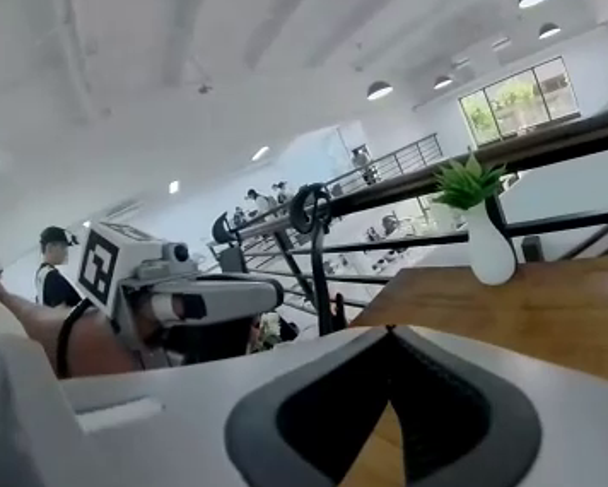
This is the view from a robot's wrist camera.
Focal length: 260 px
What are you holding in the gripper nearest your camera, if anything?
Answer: Nothing
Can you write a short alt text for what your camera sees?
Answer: A tilted view from a gripper's camera shows a wooden surface beside black railings in a bright, white-walled building.
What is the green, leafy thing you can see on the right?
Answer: A plant
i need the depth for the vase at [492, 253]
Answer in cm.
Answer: 46.9 centimetres.
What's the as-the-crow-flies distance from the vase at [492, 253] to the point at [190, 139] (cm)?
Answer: 540.5 centimetres.
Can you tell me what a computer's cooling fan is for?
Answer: It moves air over or away from hot parts so that they don't overheat.
